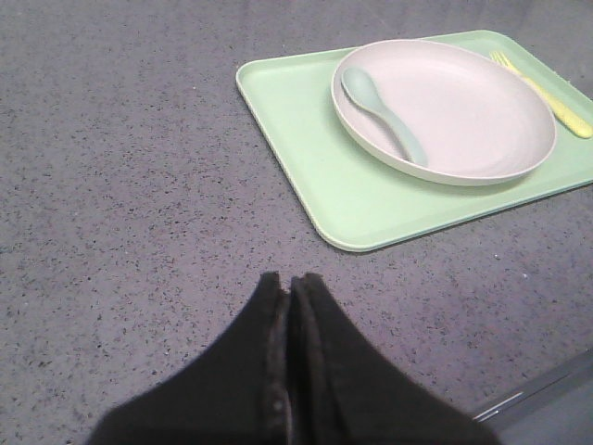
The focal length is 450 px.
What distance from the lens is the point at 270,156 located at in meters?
0.42

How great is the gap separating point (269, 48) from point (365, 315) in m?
0.35

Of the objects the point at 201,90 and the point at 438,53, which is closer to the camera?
the point at 201,90

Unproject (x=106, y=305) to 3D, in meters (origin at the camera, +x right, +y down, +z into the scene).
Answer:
(-0.129, 0.070, 0.308)

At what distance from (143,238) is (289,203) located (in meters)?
0.12

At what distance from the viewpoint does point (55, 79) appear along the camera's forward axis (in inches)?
18.25

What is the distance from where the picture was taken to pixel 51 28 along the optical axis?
525mm

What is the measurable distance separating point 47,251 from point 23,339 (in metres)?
0.07

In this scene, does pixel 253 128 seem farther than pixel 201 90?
No

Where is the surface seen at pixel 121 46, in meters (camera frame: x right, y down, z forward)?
(-0.197, -0.174, 0.515)

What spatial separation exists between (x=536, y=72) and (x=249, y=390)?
0.61m

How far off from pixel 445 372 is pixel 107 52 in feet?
1.51

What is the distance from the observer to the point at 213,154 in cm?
41.5

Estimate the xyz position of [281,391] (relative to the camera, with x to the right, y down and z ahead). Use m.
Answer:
(-0.003, 0.031, 0.074)

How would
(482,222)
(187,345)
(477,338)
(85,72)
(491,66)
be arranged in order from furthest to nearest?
(491,66)
(85,72)
(482,222)
(477,338)
(187,345)

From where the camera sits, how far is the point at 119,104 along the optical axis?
0.45 m

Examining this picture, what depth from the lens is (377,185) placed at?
0.41 m

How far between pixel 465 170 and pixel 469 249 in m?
0.09

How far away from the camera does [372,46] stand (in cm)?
51.5

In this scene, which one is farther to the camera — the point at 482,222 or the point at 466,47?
the point at 466,47

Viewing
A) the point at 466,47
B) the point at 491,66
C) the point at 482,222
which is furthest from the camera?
the point at 466,47

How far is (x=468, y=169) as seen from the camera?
1.411 feet

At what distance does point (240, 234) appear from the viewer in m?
0.36
